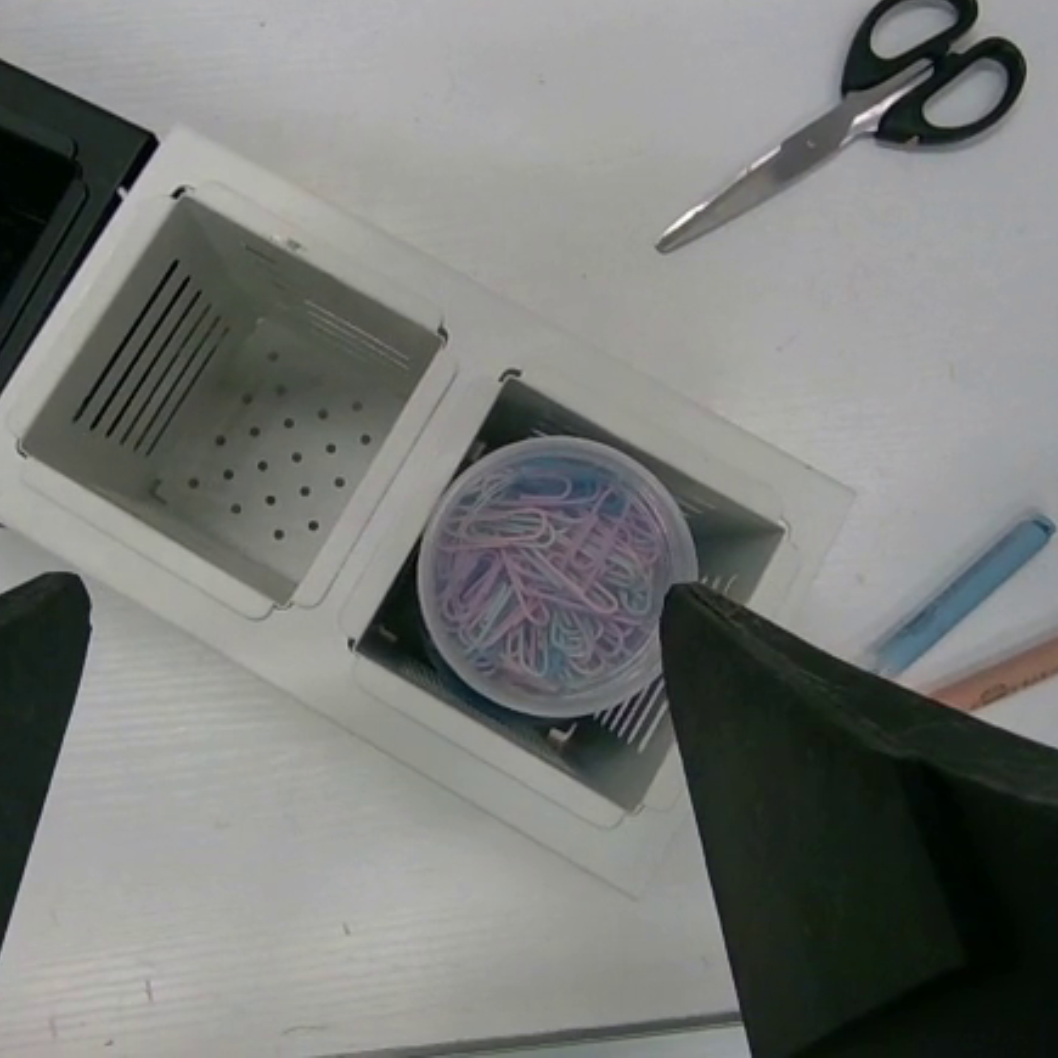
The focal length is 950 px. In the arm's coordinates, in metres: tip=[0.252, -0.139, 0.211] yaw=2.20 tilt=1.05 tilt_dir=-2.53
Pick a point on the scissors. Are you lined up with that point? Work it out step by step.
Scissors: at (886, 91)
Going straight down, the gripper lands at: (372, 611)
Gap right in the picture ≈ 0.194 m
Gap up in the picture ≈ 0.202 m
Picture right, in the arm's axes = (cos(yaw), sin(yaw)) = (cos(2.20), sin(2.20)) = (-0.589, 0.808)
Picture up, in the arm's axes = (-sin(yaw), cos(yaw)) = (-0.808, -0.589)
Move = gap right × picture right + gap up × picture up = 0.194 × (-0.589, 0.808) + 0.202 × (-0.808, -0.589) = (-0.277, 0.038) m
Goal = tip + move = (0.252, -0.139) + (-0.277, 0.038) = (-0.025, -0.101) m
Length of the move = √((-0.277)² + 0.038²) = 0.280 m
Lined up (within 0.02 m)? 0.280 ≥ 0.02, so no
